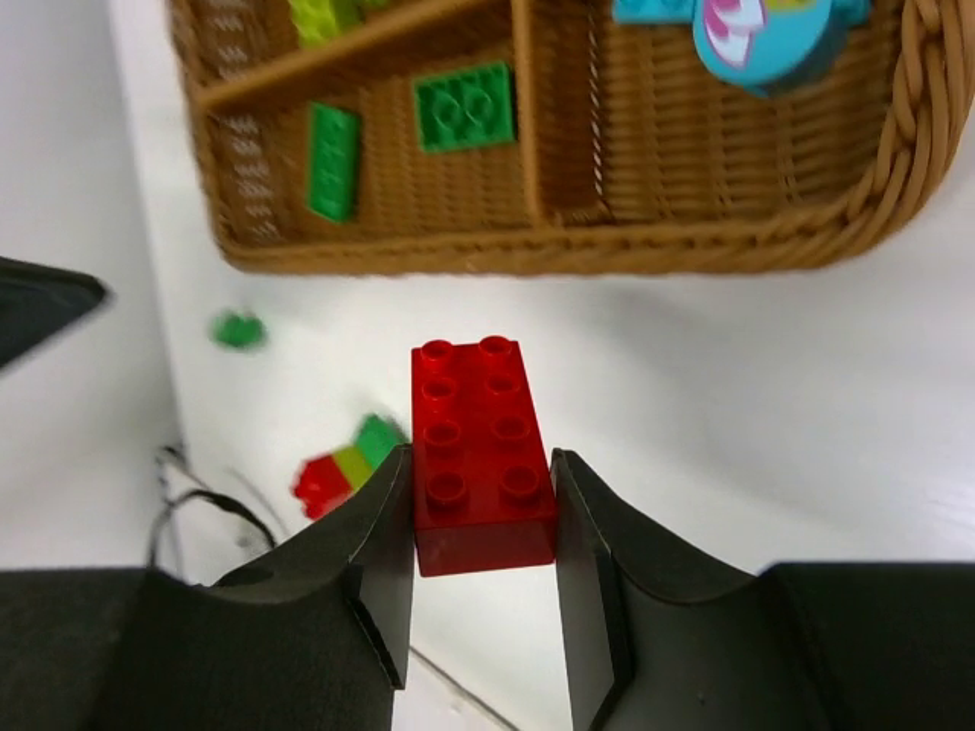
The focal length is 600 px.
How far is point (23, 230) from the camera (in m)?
0.63
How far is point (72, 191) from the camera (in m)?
0.65
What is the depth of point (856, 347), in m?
0.21
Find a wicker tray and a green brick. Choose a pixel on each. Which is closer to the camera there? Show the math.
Wicker tray: pixel (645, 168), depth ≈ 24.4 cm
Green brick: pixel (465, 107), depth ≈ 27.4 cm
Compare the depths: 24.4 < 27.4
Closer: wicker tray
